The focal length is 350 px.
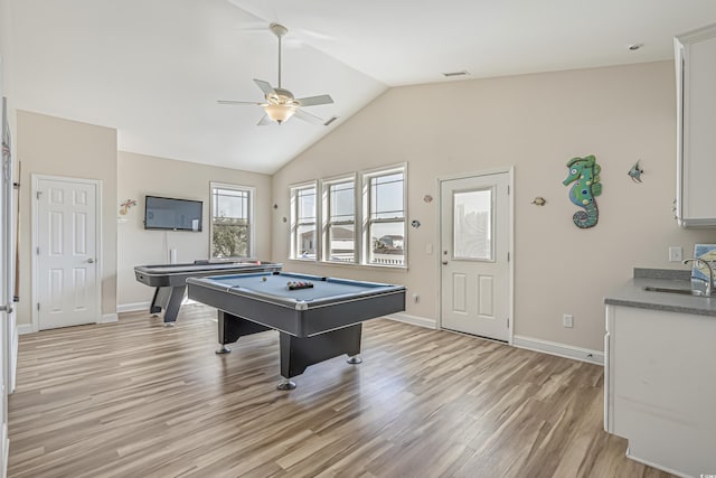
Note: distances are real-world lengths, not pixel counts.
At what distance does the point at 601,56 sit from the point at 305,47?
297 centimetres

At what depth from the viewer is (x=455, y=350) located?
3.79 meters

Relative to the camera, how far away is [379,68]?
171 inches

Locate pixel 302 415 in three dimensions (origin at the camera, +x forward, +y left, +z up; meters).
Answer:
(2.42, 0.38, -1.21)

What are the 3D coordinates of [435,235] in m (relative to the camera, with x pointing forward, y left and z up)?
(4.69, -1.03, 0.04)

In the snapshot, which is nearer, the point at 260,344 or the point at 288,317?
the point at 288,317

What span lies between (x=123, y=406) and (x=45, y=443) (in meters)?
0.48

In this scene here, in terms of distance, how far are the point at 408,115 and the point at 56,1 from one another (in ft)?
12.7

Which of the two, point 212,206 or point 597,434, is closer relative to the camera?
point 597,434

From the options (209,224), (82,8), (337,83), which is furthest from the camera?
(209,224)

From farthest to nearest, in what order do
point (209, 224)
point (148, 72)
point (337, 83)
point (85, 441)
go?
1. point (209, 224)
2. point (337, 83)
3. point (148, 72)
4. point (85, 441)

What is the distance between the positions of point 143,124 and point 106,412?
3.97 meters

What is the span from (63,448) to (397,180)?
14.7 ft

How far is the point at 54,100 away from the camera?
4219 millimetres

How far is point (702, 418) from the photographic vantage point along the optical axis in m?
1.76

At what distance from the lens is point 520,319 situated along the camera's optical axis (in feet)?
12.8

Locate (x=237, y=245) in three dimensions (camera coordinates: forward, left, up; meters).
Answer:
(7.07, 2.41, -0.13)

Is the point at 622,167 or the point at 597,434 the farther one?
the point at 622,167

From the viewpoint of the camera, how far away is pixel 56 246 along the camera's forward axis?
4.61 meters

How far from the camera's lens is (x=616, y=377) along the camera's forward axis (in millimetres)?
1983

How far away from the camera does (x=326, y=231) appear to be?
636 centimetres

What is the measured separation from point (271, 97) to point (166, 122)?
2.61 metres

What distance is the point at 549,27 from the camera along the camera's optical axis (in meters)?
2.77
